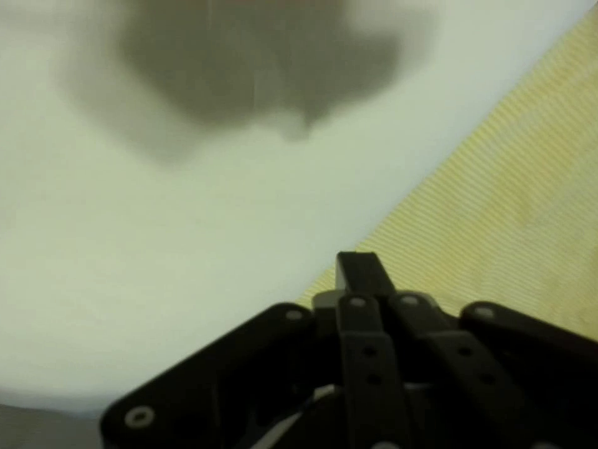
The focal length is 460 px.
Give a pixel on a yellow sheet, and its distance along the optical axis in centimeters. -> (531, 219), 66 centimeters
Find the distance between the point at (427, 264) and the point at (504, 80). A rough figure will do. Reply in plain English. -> Straight-line distance, the point at (427, 264) to the point at (504, 80): 35 centimeters.
